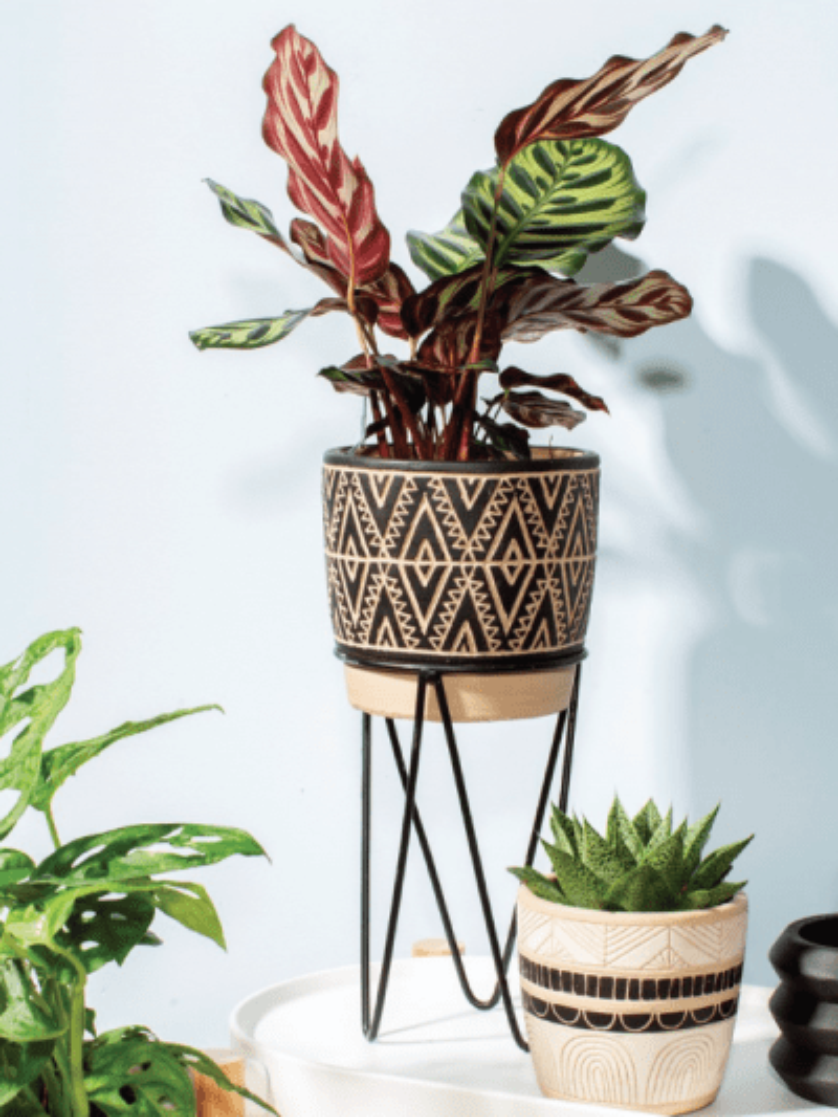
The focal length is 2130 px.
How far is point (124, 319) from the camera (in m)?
1.317
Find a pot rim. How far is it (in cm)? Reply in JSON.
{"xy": [470, 466], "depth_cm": 109.2}
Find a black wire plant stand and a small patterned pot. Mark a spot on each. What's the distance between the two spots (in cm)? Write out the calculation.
Black wire plant stand: pixel (468, 820), depth ~ 116.0 cm
Small patterned pot: pixel (459, 562), depth ~ 109.9 cm
Gap in the image plane ~ 14.1 cm
Depth gap = 116.0 - 109.9 = 6.1 cm
Distance = sqrt(gap in the image plane**2 + depth gap**2) = sqrt(14.1**2 + 6.1**2) = 15.4 cm
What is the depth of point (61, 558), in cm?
133.4
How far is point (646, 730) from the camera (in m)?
1.302
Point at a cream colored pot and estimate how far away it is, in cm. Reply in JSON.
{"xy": [631, 1000], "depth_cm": 105.8}
